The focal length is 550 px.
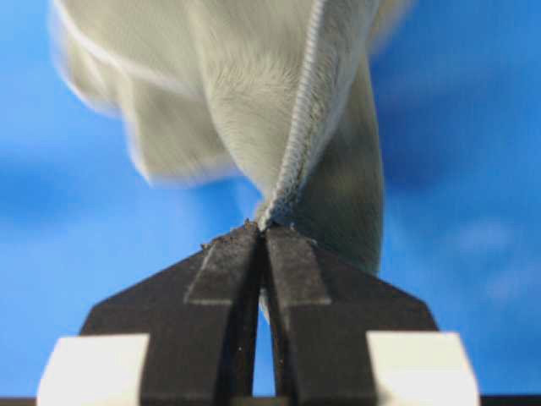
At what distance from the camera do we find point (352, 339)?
0.258 ft

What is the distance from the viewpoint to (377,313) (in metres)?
0.084

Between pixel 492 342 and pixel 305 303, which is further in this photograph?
pixel 492 342

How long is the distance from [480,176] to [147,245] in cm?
18.4

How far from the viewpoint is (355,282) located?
9.8 cm

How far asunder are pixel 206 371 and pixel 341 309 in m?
0.023

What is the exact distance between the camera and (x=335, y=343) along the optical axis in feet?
0.257

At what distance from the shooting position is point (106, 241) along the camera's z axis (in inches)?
12.58

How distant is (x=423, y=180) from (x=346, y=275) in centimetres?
19.7

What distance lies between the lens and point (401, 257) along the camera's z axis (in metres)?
0.290

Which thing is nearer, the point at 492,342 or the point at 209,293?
the point at 209,293

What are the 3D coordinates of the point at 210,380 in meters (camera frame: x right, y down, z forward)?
(-0.008, 0.024, 0.078)

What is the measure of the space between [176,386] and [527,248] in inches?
9.52

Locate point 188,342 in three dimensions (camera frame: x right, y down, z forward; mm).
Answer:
(-11, 18, 79)

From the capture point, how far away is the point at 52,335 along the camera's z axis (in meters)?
0.329

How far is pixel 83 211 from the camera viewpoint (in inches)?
12.58

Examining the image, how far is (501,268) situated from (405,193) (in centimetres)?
6.1

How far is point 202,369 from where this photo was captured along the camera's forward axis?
78mm

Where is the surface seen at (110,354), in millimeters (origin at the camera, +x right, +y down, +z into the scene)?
(-22, 20, 78)

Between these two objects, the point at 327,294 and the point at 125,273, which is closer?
the point at 327,294
